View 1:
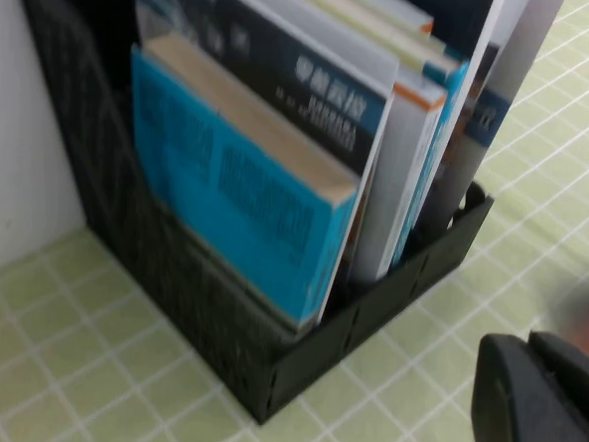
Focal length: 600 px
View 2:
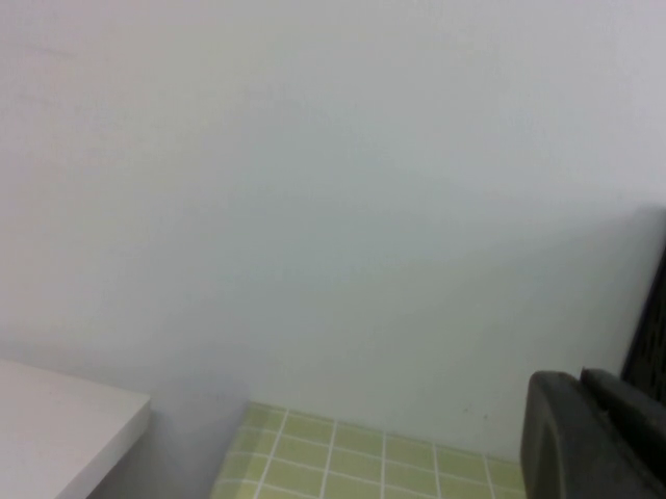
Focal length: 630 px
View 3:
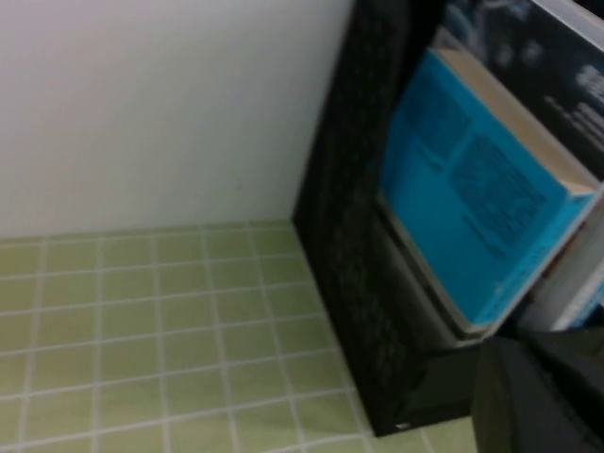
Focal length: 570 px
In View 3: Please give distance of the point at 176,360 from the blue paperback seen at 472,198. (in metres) Around 0.273 meters.
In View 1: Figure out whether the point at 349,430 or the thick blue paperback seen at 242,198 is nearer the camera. The thick blue paperback seen at 242,198 is the nearer one.
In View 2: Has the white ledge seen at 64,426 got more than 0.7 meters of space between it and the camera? No
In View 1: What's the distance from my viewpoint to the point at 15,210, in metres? It's roughly 0.535 meters from the lens.
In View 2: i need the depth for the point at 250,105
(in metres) The camera is 0.566 meters from the point at 250,105.
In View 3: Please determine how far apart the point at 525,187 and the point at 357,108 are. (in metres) roughly 0.185 meters
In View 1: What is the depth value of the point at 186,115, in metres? The depth is 0.373 meters.
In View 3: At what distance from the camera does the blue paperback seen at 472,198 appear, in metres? 0.370 meters or so.
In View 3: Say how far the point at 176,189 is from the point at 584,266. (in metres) The distance is about 0.374 meters.
